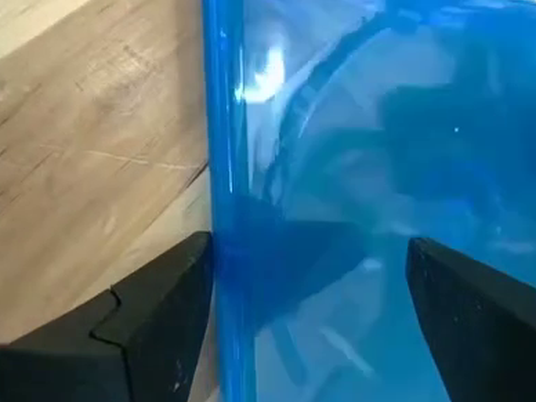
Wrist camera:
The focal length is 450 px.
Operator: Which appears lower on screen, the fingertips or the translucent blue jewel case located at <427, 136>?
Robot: the fingertips
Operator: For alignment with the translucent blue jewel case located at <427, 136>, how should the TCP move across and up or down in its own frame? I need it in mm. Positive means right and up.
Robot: (+36, +21)
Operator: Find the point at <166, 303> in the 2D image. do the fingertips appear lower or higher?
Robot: higher
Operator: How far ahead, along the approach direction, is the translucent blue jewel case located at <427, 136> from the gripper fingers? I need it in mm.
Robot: 38
